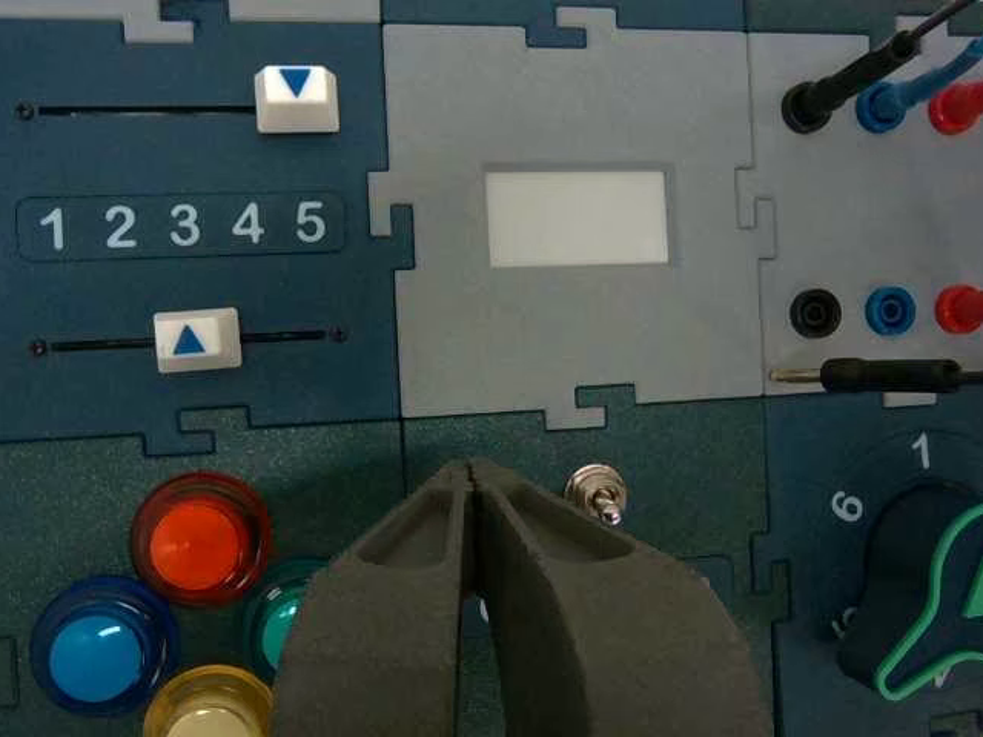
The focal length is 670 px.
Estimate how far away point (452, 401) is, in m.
0.17
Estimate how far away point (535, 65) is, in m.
0.17
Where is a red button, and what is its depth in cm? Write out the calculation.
Position in the image: (198, 541)
Opposite edges: (131, 538), (269, 538)
Size in the image = 269 - 131 = 138 px
Physical size: about 3.1 cm
Depth = focal length * physical size / size in the image = 670 * 3.1 / 138 = 15.1 cm
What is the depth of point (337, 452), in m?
0.17
